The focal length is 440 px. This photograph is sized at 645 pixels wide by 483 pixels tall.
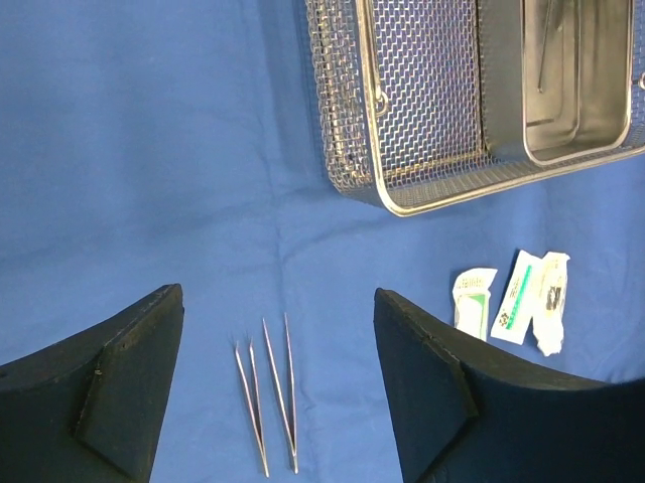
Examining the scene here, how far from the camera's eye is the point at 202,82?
0.268 m

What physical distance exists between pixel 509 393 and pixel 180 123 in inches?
9.82

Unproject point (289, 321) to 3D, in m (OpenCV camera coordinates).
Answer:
(-0.025, 0.060, 0.328)

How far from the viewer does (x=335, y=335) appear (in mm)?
352

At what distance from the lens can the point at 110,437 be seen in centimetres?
8.4

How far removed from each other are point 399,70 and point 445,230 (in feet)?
0.475

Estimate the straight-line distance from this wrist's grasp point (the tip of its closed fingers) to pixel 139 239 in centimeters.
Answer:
14.9

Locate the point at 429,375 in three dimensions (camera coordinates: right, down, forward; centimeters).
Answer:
(2.3, 2.9, 9.5)

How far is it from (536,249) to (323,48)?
32.6 centimetres

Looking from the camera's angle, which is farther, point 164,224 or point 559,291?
point 559,291

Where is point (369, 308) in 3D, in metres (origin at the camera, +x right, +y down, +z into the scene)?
(0.038, 0.056, 0.367)

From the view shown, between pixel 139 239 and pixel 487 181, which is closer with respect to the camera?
pixel 139 239

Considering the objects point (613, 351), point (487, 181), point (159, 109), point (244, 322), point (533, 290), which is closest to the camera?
point (159, 109)

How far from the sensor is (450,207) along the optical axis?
0.401m

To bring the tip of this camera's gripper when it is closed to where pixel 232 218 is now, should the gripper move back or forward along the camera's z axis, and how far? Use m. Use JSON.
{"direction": "forward", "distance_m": 0.142}

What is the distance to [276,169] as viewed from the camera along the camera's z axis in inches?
11.95

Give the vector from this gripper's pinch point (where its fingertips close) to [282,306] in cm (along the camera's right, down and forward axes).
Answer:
(-1.4, 2.9, 17.4)

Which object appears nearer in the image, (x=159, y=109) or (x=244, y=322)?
(x=159, y=109)

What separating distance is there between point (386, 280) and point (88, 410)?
1.027 feet

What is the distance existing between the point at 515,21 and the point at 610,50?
0.513 feet

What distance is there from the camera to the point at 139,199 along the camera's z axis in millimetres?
256

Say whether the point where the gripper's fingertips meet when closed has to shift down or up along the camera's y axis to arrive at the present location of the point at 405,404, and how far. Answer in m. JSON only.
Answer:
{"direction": "down", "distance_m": 0.023}

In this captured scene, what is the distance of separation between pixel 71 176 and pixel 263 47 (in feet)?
0.484

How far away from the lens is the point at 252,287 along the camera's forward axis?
306 mm

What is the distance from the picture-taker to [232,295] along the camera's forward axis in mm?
299

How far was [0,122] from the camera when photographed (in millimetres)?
213

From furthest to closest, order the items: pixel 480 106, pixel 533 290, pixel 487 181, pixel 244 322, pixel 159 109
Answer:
pixel 533 290 > pixel 480 106 > pixel 487 181 > pixel 244 322 > pixel 159 109
